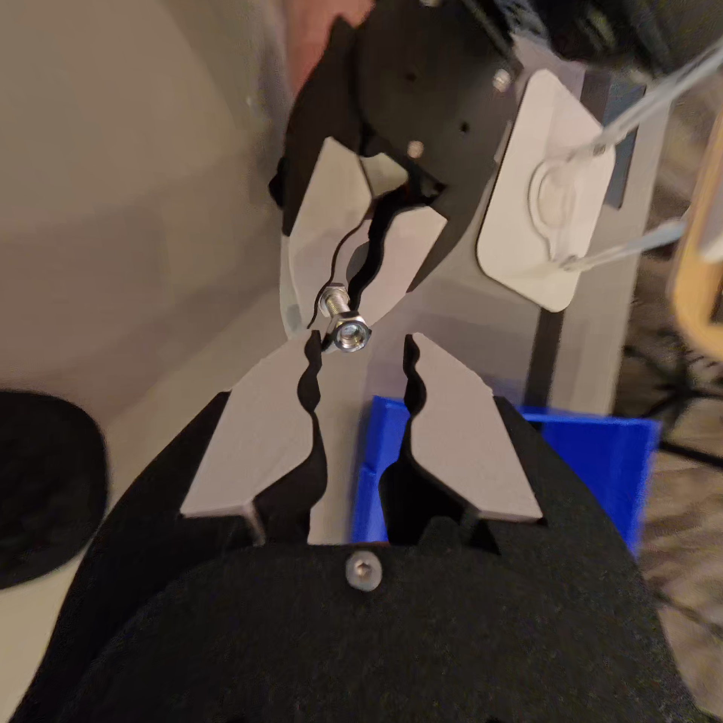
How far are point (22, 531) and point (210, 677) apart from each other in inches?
9.95

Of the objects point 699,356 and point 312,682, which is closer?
point 312,682

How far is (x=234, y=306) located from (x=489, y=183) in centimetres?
28.7

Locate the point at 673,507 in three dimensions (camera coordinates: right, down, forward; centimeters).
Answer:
(223.6, 104.3, 217.4)

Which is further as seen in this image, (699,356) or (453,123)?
(699,356)

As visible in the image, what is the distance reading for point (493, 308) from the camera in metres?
0.343

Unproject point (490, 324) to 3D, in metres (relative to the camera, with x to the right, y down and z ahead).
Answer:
(0.146, -0.042, 0.343)

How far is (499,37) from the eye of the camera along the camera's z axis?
11.3cm

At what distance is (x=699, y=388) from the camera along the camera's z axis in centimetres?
159.0

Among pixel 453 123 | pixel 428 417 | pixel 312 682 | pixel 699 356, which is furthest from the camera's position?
pixel 699 356

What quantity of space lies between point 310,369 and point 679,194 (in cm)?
260.2

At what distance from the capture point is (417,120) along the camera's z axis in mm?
119

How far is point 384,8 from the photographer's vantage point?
0.100 metres

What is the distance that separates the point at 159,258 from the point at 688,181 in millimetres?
2695

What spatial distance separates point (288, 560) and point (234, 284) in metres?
0.225

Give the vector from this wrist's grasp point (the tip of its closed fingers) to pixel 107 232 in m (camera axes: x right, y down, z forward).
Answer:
(-0.169, -0.074, 0.058)

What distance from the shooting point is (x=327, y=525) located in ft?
0.963

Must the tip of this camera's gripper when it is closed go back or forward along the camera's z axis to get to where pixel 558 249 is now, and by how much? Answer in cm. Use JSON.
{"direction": "forward", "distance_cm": 21.7}

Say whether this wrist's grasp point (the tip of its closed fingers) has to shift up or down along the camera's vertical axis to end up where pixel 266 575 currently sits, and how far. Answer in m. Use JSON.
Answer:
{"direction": "down", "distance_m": 0.045}

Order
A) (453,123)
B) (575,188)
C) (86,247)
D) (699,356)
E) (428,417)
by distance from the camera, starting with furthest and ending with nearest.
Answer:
(699,356) → (575,188) → (86,247) → (453,123) → (428,417)

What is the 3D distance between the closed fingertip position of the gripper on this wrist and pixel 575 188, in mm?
383

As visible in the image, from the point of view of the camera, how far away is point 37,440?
0.187 m

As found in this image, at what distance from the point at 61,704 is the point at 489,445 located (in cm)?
8.3

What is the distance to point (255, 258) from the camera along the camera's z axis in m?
0.239

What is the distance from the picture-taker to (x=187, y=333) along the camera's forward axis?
0.228 m

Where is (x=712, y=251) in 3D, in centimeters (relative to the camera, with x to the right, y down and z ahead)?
(21.8, -6.8, 18.8)

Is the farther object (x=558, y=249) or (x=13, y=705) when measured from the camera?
(x=558, y=249)
